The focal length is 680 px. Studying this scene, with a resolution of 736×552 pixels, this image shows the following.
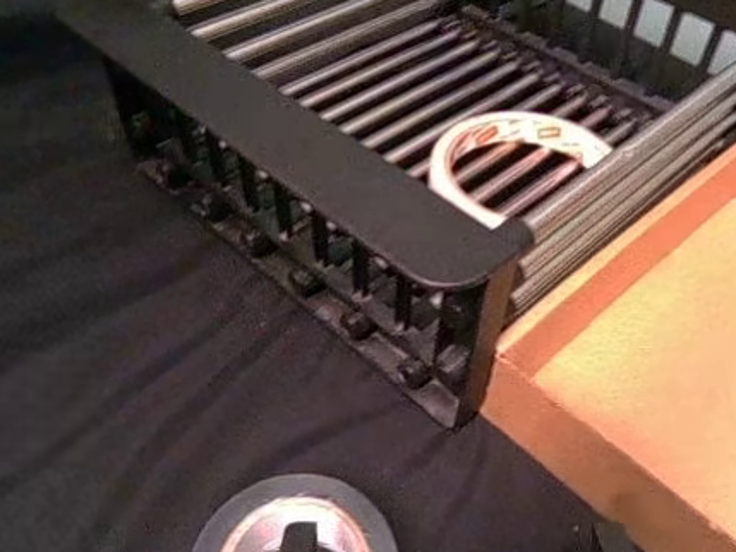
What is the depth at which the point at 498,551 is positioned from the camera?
212mm

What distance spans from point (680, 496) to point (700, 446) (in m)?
0.062

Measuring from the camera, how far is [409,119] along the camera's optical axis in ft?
1.182

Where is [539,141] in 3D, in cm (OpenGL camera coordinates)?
(8.7, 6.8, -34.4)

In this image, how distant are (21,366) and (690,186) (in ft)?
0.924

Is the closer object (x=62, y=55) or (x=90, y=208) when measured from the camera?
(x=90, y=208)

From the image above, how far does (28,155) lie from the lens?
36.2 cm

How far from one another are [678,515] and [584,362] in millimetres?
87

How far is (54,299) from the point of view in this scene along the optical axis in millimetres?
294

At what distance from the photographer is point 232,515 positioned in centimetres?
19.8

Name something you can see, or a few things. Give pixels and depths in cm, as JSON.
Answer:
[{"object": "roll", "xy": [374, 527], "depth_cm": 19.6}]

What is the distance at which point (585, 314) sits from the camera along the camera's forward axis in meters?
0.269

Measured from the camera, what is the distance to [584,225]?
0.242 meters

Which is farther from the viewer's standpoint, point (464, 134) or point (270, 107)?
point (464, 134)

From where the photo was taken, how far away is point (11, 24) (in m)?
0.456

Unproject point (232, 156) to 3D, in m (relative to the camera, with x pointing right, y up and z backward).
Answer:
(-0.061, 0.054, -0.320)

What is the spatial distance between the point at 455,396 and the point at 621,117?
218 mm
